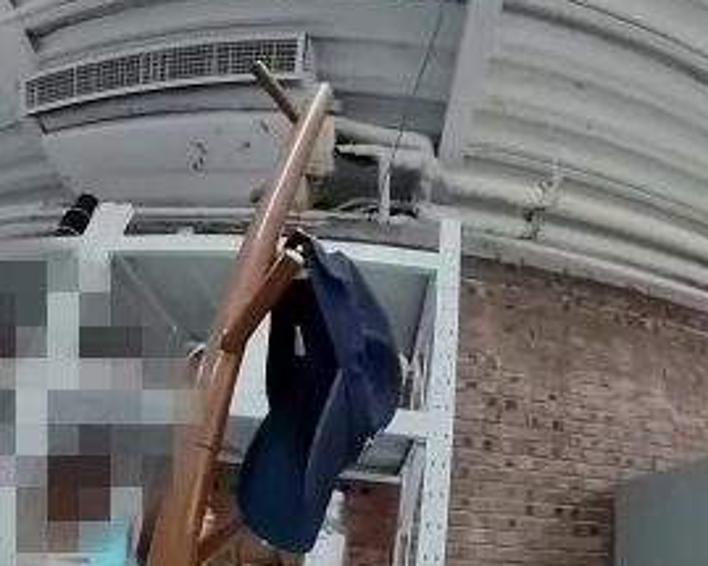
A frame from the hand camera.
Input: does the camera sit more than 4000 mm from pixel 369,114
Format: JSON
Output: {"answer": false}
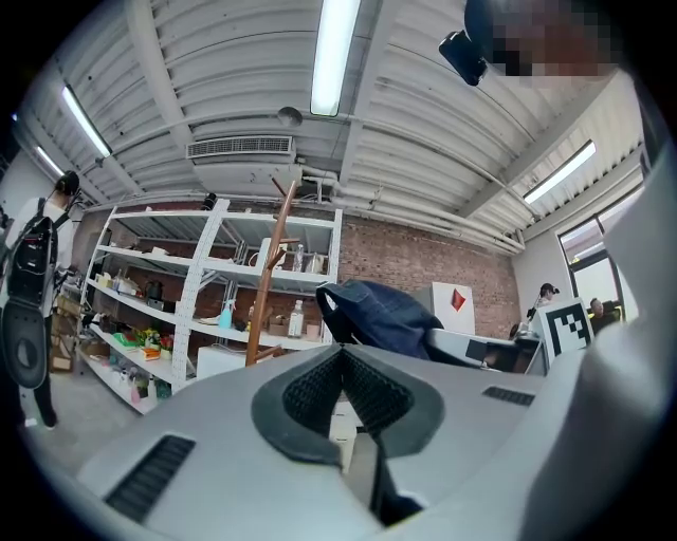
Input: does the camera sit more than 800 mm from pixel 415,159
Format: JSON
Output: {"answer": true}
